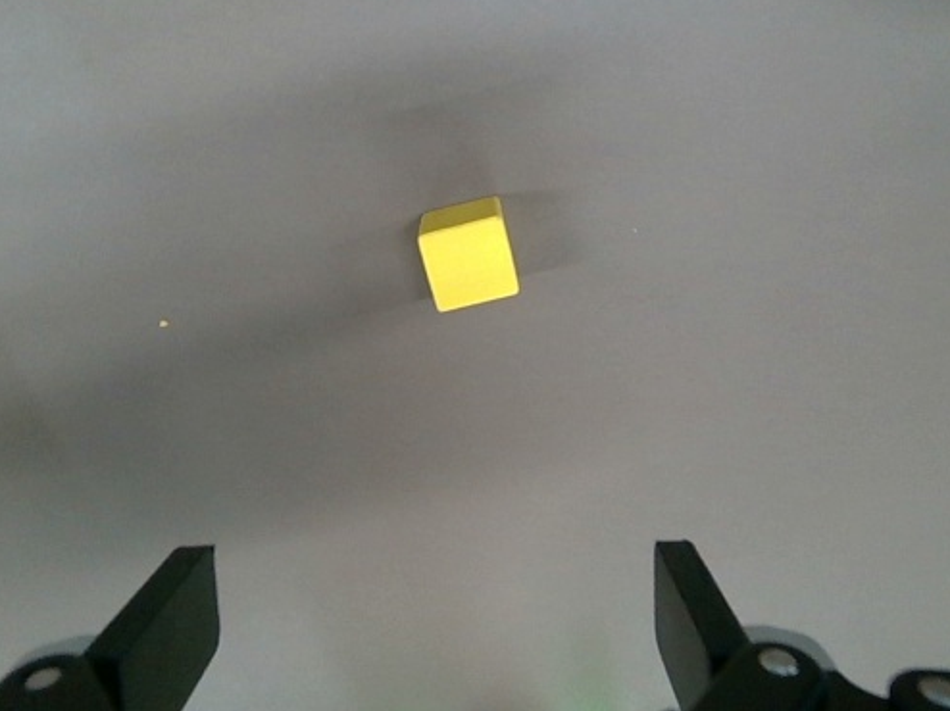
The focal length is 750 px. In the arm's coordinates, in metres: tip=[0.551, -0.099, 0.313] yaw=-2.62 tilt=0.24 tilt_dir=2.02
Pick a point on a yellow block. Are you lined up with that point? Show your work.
Yellow block: at (466, 245)
Going straight down, the gripper lands at: (468, 223)
Error right in the picture ≈ -0.002 m
Error up in the picture ≈ -0.011 m
Picture right, in the arm's axes = (cos(yaw), sin(yaw)) = (cos(-2.62), sin(-2.62)) = (-0.867, -0.498)
Picture up, in the arm's axes = (-sin(yaw), cos(yaw)) = (0.498, -0.867)
Move = error right · picture right + error up · picture up = -0.002 · (-0.867, -0.498) + (-0.011) · (0.498, -0.867) = (-0.004, 0.011) m
Target = tip + move = (0.551, -0.099) + (-0.004, 0.011) = (0.547, -0.088) m
Distance to move = √((-0.004)² + 0.011²) = 0.012 m
Lined up (within 0.02 m)? 0.012 < 0.02, so yes
